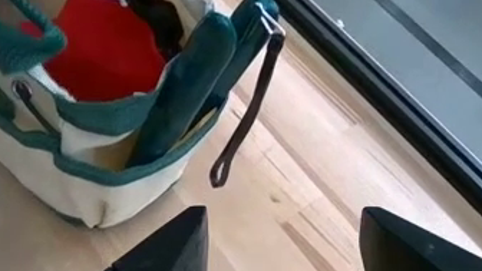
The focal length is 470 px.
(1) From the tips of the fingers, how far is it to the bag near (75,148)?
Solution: roughly 11.9 cm
